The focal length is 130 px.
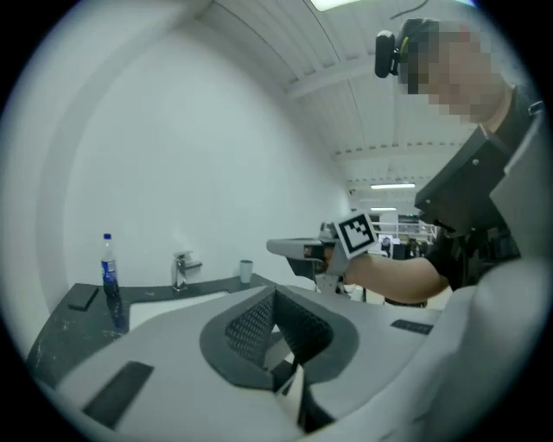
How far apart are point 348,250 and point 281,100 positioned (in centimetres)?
191.1

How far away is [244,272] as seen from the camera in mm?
783

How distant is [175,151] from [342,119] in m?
2.682

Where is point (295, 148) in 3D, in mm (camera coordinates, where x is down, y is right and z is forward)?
(-895, 217, 1484)

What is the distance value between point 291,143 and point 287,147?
12.9 centimetres

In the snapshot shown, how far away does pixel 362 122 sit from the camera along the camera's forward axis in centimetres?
183.6

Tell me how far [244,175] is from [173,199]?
514 millimetres

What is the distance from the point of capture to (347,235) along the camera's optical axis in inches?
7.52

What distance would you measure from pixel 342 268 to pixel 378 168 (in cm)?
436.0

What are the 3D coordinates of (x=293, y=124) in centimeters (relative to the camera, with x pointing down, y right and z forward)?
(-127.4, 20.9, 148.4)

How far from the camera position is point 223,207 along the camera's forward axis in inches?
31.10

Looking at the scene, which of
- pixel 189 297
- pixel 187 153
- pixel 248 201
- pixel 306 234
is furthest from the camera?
pixel 306 234

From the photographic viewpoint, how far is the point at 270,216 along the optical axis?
3.703 ft

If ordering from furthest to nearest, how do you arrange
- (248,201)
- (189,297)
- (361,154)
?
(361,154) > (248,201) > (189,297)

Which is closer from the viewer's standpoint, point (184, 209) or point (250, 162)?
point (184, 209)

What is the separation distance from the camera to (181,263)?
1.780 feet

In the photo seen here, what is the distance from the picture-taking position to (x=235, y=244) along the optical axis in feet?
2.817

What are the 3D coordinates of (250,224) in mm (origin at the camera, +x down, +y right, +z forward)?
(22, -204, 962)

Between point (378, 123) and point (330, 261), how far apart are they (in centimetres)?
305.3

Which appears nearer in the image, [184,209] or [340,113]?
[184,209]

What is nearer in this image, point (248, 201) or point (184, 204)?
point (184, 204)

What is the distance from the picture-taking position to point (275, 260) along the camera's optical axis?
117.0cm

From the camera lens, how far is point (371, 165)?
3.035 m
